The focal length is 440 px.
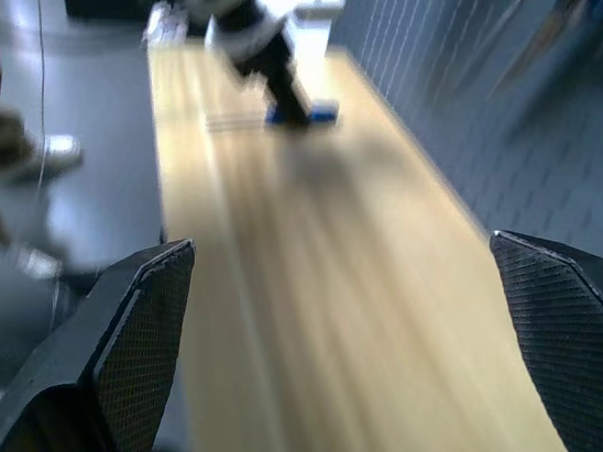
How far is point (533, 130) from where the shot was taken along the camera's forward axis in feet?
1.137

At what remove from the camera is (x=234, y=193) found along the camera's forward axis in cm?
39.5

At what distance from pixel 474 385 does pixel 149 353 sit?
277mm

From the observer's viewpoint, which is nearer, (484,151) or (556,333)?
(556,333)

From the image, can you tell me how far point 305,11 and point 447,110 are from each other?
0.618ft

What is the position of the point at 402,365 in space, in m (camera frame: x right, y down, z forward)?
(0.069, 0.096, 0.296)

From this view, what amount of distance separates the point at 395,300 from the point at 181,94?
0.346 meters

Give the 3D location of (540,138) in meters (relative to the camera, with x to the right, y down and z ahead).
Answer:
(0.191, -0.070, 0.340)

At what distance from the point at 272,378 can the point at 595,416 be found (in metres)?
0.226

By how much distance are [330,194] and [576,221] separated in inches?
8.04

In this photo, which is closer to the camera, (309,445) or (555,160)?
(309,445)

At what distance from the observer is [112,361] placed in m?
0.062

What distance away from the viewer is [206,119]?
0.474 m

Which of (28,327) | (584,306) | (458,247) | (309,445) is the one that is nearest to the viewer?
(584,306)

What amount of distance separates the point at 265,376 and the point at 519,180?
0.268 metres

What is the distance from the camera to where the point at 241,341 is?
29.0 centimetres

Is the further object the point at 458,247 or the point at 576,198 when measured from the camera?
the point at 458,247

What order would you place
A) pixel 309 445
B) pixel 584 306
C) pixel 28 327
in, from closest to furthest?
pixel 584 306 → pixel 309 445 → pixel 28 327

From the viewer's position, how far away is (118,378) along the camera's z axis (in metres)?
0.063

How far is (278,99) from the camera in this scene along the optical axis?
43.7 cm

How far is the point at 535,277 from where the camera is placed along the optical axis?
8.5 cm

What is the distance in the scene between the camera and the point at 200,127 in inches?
18.19

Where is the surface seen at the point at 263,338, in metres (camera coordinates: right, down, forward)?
(-0.026, 0.076, 0.294)
